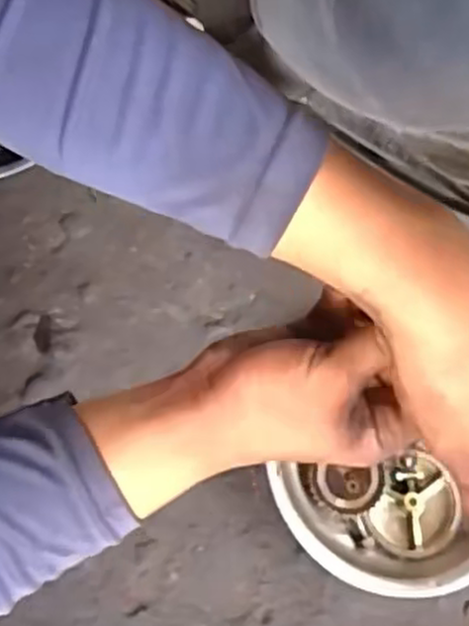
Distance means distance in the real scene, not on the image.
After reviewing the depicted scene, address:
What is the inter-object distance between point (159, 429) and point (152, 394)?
2.3 centimetres

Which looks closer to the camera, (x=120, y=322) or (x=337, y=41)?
(x=337, y=41)

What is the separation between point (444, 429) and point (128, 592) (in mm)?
401

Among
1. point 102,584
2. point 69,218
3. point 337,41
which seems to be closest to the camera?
point 337,41

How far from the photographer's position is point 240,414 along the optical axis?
350 mm

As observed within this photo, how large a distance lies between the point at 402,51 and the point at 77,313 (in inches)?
21.67

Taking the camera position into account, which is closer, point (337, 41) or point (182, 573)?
point (337, 41)

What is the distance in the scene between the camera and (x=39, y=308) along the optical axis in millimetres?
667

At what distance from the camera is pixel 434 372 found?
269mm

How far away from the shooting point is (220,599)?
2.032 feet

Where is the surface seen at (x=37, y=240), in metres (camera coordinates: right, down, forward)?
(-0.182, -0.069, 0.679)

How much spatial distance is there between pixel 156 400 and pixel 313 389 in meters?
0.075

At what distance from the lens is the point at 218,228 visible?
0.286 m

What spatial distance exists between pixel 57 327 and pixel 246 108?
17.58 inches

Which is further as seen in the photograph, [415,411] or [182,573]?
[182,573]

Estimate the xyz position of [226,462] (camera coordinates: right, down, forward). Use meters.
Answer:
(-0.004, 0.068, 0.359)

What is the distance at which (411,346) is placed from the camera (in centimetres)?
27.1

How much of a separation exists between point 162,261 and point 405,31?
0.558 meters

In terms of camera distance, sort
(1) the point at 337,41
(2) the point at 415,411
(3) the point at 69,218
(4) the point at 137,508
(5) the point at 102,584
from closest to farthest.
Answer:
(1) the point at 337,41 < (2) the point at 415,411 < (4) the point at 137,508 < (5) the point at 102,584 < (3) the point at 69,218

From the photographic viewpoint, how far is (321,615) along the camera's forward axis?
0.616 meters

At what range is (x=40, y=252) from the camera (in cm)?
67.8

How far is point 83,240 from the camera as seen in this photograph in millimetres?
693

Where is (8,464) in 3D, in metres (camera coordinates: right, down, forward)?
(-0.105, 0.068, 0.355)
